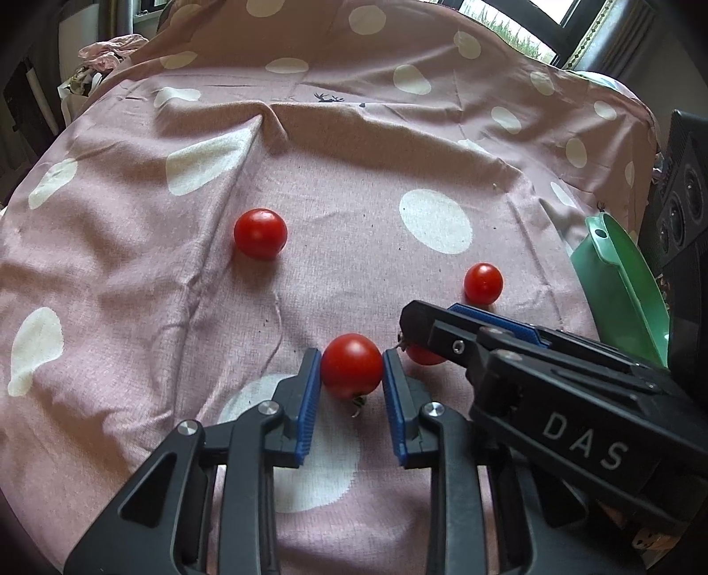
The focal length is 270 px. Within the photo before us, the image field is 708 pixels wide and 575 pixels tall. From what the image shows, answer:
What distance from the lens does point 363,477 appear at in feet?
0.343

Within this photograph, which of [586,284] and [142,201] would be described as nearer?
[142,201]

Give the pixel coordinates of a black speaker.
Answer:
(682, 199)

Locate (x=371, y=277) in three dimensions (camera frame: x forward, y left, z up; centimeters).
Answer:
(16.4, -1.0, 0.7)

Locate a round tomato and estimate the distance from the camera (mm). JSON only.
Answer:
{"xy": [351, 365], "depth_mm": 107}

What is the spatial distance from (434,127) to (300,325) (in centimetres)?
30.5

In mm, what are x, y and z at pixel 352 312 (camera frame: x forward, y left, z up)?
(149, 2, -13)

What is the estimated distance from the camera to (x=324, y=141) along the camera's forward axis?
8.11 inches

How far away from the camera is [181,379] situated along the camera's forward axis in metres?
0.087

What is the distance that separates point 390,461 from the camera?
0.368ft

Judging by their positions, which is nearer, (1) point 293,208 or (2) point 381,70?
(1) point 293,208

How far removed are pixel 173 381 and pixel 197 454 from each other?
36 mm

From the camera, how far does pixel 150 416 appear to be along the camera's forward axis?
0.068m

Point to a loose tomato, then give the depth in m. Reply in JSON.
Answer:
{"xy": [260, 233], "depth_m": 0.134}

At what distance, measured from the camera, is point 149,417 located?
0.067 metres

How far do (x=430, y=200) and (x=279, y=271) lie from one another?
0.144 metres

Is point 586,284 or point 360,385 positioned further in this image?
point 586,284

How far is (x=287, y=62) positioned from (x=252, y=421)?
0.472m

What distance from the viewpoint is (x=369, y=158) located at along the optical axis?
0.217 metres

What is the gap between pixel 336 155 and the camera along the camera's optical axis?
21.1 centimetres

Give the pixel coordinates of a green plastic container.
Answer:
[629, 283]

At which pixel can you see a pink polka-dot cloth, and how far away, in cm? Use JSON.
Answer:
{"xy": [354, 199], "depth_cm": 19.3}
